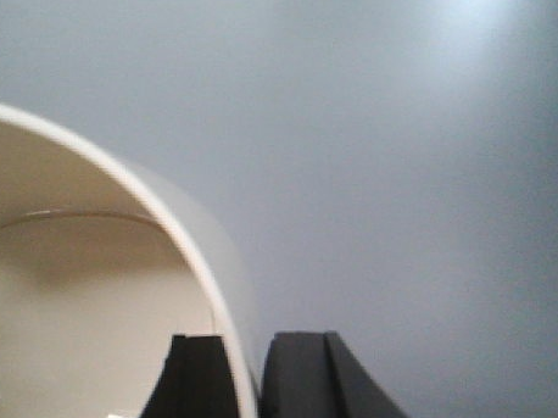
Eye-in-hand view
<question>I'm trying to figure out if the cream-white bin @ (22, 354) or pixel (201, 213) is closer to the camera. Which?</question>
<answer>The cream-white bin @ (22, 354)</answer>
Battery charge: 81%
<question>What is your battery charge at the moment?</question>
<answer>81%</answer>
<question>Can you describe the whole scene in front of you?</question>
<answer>A pale, round-rimmed container fills much of the left side, and I can see into its cream-coloured inside. Two dark gripper fingers show at the bottom, on either side of its rim. The rest of the view is a plain grey-blue surface with a brighter patch at the top right.</answer>
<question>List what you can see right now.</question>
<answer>A cream-white round container, dark gripper fingers, a plain grey-blue surface</answer>
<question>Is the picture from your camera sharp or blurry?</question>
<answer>It is rather soft and blurry, with little fine detail.</answer>
